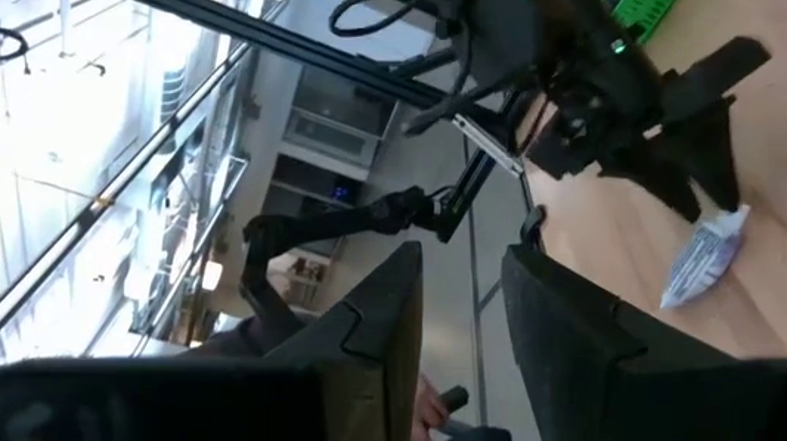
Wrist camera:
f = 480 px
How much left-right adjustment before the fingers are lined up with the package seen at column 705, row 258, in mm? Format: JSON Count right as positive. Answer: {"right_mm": 195}
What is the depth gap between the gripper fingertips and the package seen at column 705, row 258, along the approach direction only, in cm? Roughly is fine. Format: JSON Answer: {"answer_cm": 20}
